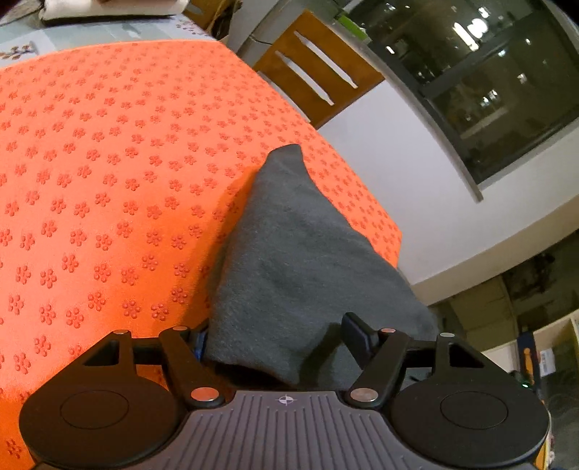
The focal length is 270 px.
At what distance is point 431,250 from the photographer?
6.265 ft

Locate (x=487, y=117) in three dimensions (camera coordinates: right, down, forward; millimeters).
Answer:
(1324, -887, 1255)

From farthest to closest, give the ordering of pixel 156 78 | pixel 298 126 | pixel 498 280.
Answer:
pixel 498 280, pixel 298 126, pixel 156 78

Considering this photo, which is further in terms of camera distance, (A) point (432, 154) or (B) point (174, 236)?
(A) point (432, 154)

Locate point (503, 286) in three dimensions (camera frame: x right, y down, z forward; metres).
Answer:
(2.077, 0.333, 1.960)

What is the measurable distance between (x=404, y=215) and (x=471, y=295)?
48.27 inches

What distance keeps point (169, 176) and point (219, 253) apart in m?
0.076

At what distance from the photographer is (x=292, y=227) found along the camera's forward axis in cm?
18.4

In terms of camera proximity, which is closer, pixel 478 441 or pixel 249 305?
pixel 478 441

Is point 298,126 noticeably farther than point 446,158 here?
No

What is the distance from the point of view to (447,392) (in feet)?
0.180

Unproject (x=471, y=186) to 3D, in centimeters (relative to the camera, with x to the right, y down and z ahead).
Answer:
(126.5, -44.5, 150.0)

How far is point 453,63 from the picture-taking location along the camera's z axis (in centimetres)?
115.1

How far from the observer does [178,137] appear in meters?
0.221

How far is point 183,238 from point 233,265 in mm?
59

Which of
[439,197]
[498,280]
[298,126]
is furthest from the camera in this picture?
[498,280]

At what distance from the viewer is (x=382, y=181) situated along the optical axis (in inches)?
67.22

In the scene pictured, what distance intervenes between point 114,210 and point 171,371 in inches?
5.34

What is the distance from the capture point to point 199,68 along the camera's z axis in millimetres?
298

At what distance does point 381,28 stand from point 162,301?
6.153 ft

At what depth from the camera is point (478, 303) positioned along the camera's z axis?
2.165 metres

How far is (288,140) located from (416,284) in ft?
7.111

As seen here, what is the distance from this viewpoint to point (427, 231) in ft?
5.971
